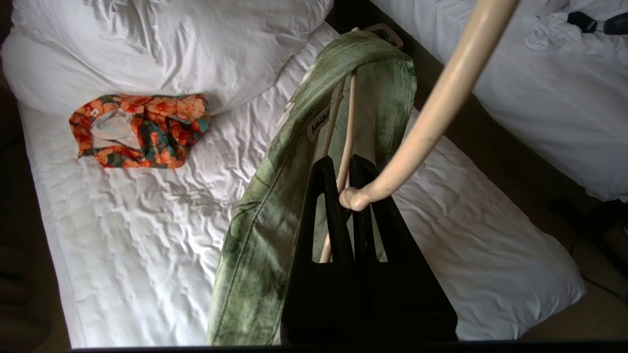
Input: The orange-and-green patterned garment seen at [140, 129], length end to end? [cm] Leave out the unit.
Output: 45.0
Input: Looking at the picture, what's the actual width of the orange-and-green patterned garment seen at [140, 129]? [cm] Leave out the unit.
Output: 22.7
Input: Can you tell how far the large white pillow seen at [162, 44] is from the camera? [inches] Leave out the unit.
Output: 37.2
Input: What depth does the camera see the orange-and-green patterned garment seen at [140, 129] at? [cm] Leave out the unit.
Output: 94.4
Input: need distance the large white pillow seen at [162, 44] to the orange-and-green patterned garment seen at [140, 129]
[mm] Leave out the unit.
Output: 266
